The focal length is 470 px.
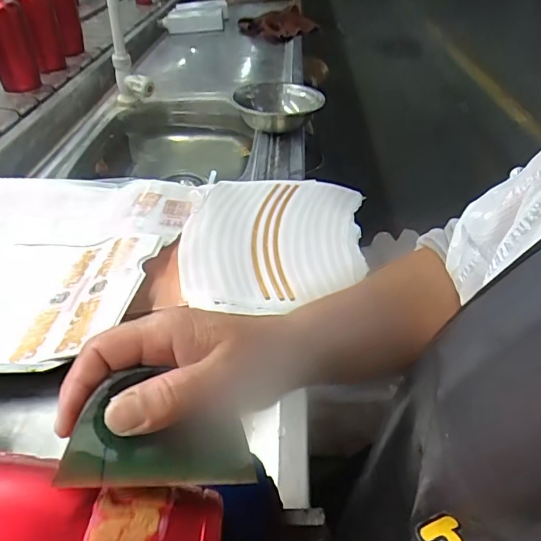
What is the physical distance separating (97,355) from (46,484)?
0.064m

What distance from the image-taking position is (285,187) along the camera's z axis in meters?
0.649

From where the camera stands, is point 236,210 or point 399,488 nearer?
point 399,488

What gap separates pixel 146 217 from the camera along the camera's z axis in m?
0.595

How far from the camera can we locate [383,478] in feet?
0.971

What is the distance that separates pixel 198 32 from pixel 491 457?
179.2cm

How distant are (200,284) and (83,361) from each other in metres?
0.267

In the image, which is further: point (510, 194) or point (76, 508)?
point (510, 194)

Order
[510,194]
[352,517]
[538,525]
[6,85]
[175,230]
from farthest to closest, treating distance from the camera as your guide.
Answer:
[6,85]
[175,230]
[352,517]
[510,194]
[538,525]

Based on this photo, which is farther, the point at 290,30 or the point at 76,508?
the point at 290,30

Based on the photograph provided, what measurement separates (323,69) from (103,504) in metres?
1.860

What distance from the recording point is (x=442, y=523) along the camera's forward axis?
20.7cm

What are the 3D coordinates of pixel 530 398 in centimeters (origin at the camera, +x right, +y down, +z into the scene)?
(9.4, 4.6, 17.1)

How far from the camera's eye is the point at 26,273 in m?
0.575

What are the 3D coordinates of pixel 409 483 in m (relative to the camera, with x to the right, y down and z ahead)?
(0.079, 0.121, 0.270)

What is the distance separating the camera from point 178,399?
0.706ft

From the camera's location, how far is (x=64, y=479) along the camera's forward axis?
0.658ft

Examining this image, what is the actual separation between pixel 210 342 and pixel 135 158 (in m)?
0.846

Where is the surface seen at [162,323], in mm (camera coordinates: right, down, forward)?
(-54, 26, 235)

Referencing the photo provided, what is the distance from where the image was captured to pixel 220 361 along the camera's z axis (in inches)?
8.93

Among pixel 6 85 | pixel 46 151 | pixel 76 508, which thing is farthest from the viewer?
pixel 6 85

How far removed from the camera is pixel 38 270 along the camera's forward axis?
0.576m

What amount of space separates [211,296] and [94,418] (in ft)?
0.870
